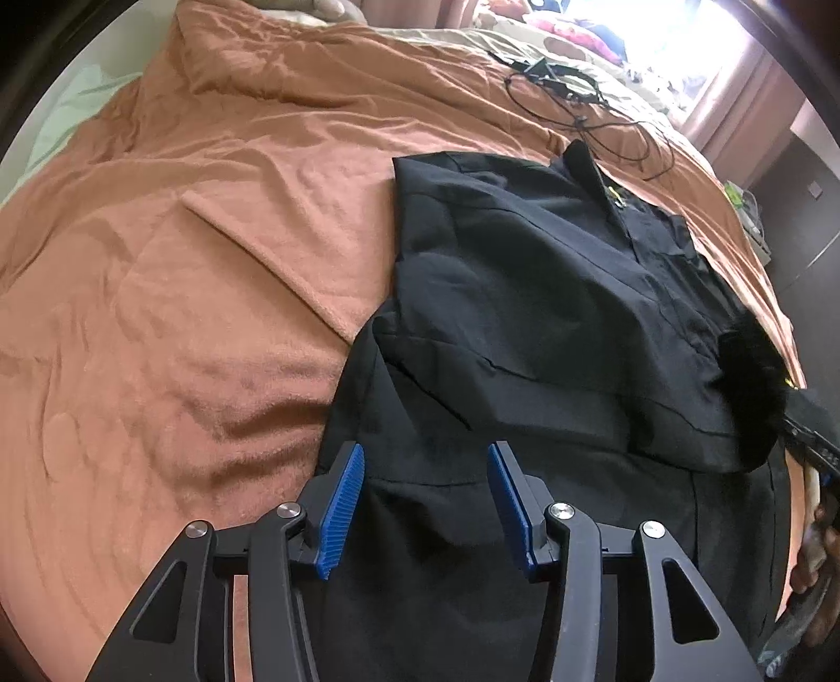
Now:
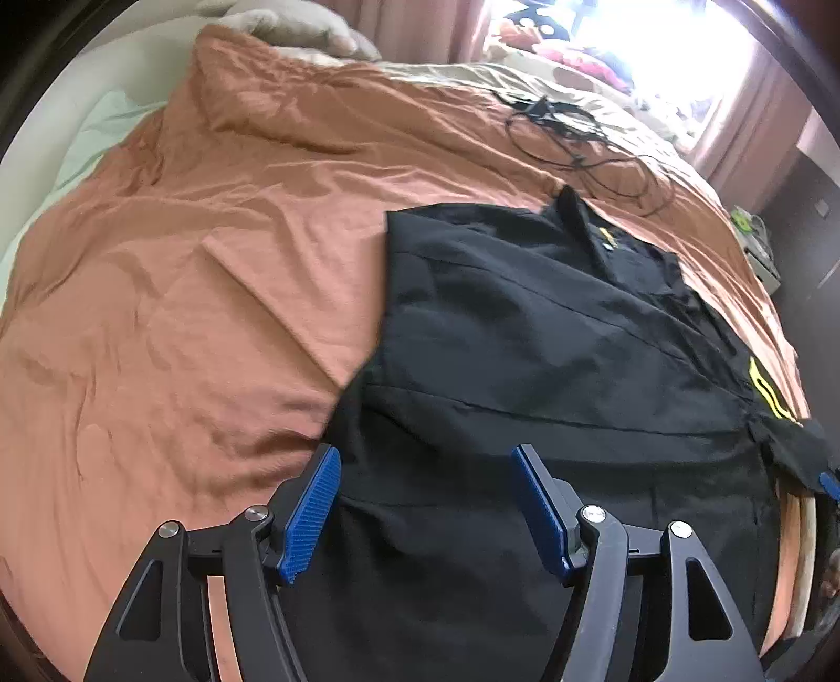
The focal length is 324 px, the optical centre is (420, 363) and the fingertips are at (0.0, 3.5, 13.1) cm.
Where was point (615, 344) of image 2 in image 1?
[629, 304]
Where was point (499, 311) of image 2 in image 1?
[523, 260]
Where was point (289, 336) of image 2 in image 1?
[285, 287]
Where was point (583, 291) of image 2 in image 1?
[598, 248]
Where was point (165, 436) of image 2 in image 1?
[138, 418]
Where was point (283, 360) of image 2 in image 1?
[279, 316]
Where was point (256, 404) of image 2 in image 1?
[248, 370]
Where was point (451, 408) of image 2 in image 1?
[475, 364]
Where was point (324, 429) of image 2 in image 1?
[333, 394]
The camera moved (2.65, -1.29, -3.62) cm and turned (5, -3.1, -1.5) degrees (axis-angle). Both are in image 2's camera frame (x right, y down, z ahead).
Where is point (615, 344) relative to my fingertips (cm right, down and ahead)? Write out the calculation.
Same point in image 1: (629, 304)
Lens distortion: too large to triangulate
Depth by eye ≈ 27.5 cm
Right of the camera ≈ 18.9 cm
Down from the camera ≈ -1.9 cm
Offset = (right, down, depth) - fingertips = (18.9, -1.9, 27.5) - (0.0, 3.5, 13.1) = (18.9, -5.4, 14.4) cm
Would closing now pinch that exact spot? no
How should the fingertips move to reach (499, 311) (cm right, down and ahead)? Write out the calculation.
Same point in image 1: (523, 260)
Lens distortion: too large to triangulate
Depth by eye ≈ 26.5 cm
Right of the camera ≈ 6.6 cm
Down from the camera ≈ -4.4 cm
Offset = (right, down, depth) - fingertips = (6.6, -4.4, 26.5) - (0.0, 3.5, 13.1) = (6.6, -7.9, 13.4) cm
Would closing now pinch that exact spot? no
